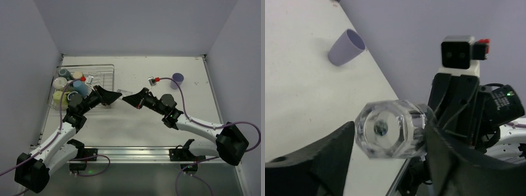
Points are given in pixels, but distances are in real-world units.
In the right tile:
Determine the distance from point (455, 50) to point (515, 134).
25.9cm

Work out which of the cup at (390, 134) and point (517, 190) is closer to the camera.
point (517, 190)

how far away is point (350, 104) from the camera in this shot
53.7cm

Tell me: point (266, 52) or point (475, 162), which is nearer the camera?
point (475, 162)

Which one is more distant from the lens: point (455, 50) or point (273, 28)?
point (273, 28)

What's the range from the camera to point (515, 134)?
37.2cm

